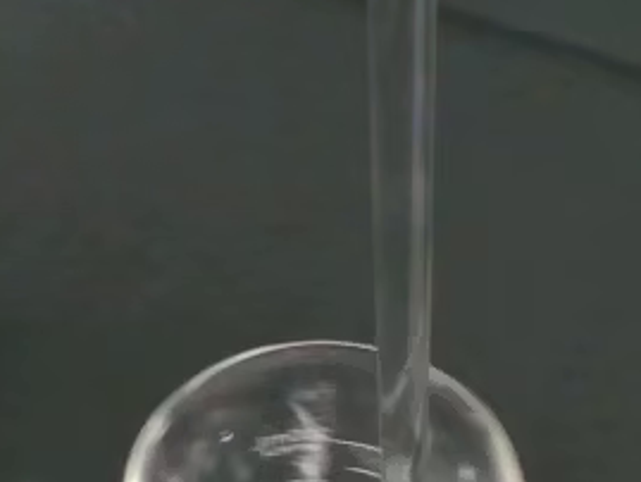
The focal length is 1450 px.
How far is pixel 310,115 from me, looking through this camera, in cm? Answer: Pixel 310,115 sits about 46.1 centimeters away.
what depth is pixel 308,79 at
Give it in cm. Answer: It's 47.5 centimeters away.
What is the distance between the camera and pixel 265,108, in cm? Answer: Around 46.4 centimeters.
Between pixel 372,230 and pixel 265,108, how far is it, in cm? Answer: Just about 6.5 centimeters.
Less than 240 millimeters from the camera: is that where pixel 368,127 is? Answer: nope
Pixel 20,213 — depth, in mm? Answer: 430 millimeters from the camera.
